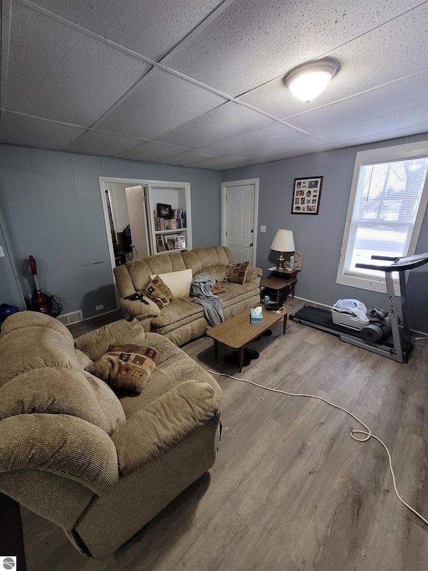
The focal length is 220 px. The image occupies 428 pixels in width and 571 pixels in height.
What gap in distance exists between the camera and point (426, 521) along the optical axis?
3.96ft

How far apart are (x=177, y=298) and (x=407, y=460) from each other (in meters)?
2.65

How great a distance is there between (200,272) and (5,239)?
2.50 meters

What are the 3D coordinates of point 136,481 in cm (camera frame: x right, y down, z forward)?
(-34, 87, 100)

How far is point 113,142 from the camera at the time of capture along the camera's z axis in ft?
8.37

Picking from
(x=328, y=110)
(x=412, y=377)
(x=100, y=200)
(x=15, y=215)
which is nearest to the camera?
(x=328, y=110)

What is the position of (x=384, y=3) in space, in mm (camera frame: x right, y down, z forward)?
(666, -1100, 874)

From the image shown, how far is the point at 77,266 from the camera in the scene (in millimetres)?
3332

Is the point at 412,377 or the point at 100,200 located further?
the point at 100,200

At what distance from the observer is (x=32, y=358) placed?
3.14ft

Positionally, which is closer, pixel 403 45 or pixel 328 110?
pixel 403 45

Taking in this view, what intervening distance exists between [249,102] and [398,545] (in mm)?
2813

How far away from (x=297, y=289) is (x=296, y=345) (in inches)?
63.1

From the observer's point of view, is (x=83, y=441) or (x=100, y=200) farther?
(x=100, y=200)

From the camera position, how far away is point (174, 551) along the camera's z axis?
44.1 inches

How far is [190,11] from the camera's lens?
2.91 ft

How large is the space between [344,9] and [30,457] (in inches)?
77.4

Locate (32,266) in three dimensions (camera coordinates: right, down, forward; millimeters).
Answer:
(-2310, -238, 2854)

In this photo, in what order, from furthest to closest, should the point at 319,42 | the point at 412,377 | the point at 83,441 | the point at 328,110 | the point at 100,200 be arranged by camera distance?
the point at 100,200 → the point at 412,377 → the point at 328,110 → the point at 319,42 → the point at 83,441

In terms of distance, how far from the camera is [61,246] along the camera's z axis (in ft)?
10.3

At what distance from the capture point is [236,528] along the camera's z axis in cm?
120

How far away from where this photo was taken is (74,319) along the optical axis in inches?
134

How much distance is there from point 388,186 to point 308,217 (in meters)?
1.09
